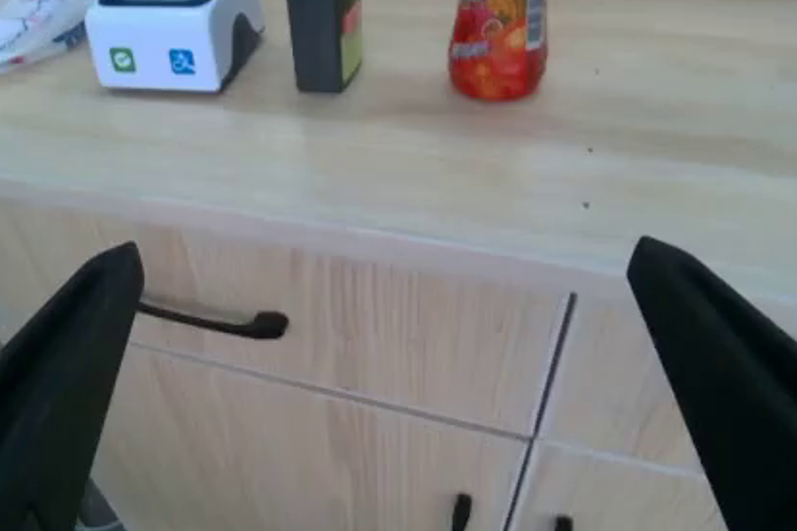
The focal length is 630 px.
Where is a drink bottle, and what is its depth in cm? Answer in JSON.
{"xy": [501, 18], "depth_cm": 37.5}
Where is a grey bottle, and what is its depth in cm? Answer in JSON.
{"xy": [322, 14], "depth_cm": 40.5}
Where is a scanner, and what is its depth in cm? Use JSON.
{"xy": [176, 18], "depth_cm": 42.0}
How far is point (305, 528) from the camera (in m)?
0.678
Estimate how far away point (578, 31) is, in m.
0.485
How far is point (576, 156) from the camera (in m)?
0.372
